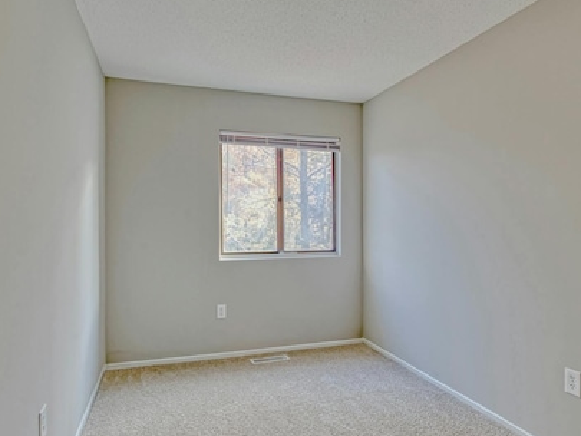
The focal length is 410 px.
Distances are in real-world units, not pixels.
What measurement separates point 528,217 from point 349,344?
88.7 inches

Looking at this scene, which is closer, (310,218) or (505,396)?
(505,396)

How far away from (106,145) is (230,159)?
1.03m

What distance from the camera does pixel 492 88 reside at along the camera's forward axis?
253cm

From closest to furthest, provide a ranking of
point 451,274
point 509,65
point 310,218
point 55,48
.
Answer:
point 55,48 < point 509,65 < point 451,274 < point 310,218

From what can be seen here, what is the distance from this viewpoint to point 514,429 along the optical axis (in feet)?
7.71

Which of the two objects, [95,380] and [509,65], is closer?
[509,65]

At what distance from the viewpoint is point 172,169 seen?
3560 millimetres

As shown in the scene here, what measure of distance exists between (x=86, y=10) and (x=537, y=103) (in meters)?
2.54

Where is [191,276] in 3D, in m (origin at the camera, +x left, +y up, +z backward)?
(0.86, -0.51, -3.60)

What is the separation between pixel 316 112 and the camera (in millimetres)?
3983

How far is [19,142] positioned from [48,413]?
3.64 feet

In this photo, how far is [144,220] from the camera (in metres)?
3.49

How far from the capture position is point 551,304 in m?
2.15

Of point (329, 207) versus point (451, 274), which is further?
point (329, 207)

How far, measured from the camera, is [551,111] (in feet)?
7.08

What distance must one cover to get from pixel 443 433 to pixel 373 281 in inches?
66.8

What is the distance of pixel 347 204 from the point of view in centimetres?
407

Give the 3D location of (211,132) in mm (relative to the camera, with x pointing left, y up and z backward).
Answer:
(693, 748, -3659)

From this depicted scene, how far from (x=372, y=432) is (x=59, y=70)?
2487mm

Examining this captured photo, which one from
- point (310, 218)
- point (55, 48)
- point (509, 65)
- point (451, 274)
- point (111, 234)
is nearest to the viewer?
point (55, 48)

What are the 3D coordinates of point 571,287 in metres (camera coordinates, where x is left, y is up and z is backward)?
(-1.40, -0.35, -2.04)

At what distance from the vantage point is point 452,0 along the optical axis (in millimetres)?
2237
